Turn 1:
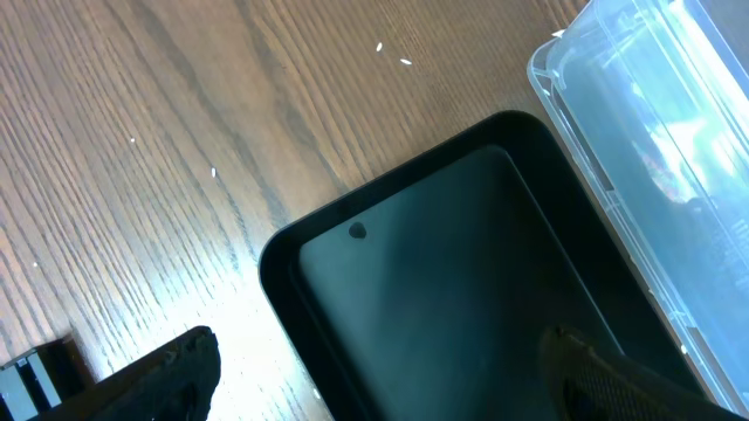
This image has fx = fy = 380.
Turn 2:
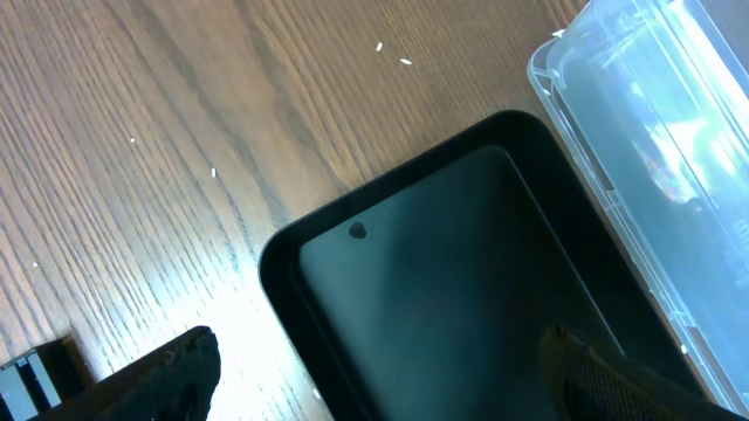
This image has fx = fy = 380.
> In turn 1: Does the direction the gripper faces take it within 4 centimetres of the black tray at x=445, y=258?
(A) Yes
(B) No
(B) No
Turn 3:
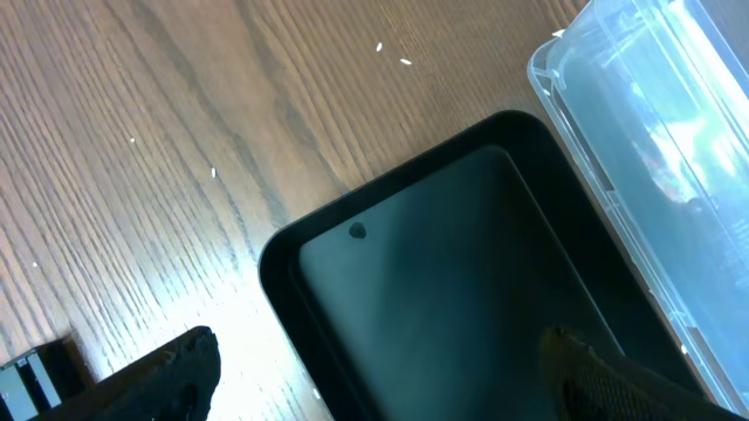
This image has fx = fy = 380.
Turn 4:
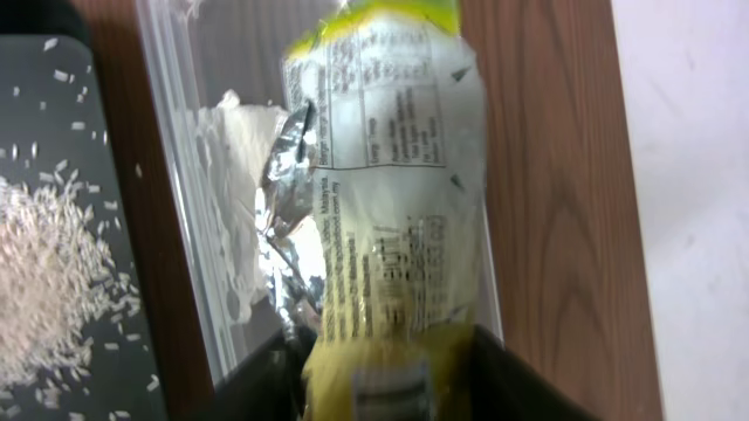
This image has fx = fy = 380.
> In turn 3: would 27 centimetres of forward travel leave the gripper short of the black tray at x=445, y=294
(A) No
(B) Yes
(A) No
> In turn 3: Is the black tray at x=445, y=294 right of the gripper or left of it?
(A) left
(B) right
(B) right
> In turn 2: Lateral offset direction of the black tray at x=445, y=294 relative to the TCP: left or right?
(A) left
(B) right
(B) right
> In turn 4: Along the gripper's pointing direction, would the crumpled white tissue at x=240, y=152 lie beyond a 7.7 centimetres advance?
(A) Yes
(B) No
(A) Yes
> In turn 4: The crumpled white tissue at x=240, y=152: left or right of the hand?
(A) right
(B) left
(B) left
